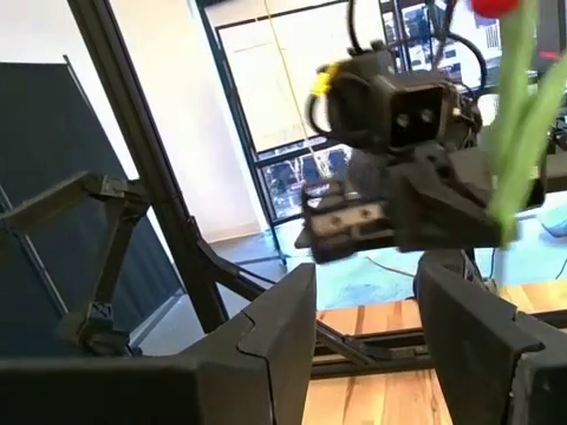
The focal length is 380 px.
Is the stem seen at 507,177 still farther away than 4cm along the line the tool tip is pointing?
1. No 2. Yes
2.
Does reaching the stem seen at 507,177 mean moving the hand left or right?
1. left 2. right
2.
